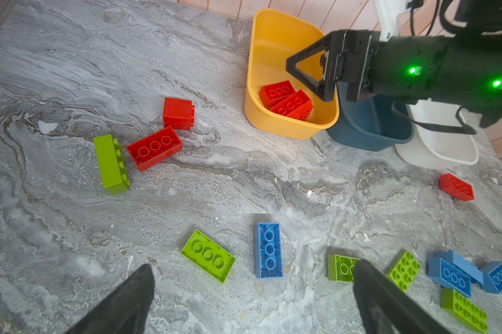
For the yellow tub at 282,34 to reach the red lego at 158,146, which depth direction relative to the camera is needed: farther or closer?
closer
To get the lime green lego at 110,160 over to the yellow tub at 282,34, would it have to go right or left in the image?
right
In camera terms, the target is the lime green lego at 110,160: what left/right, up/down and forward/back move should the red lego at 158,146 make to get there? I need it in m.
0.038 left; 0.017 down; 0.041 back
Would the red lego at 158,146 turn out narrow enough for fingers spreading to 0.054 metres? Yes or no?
yes
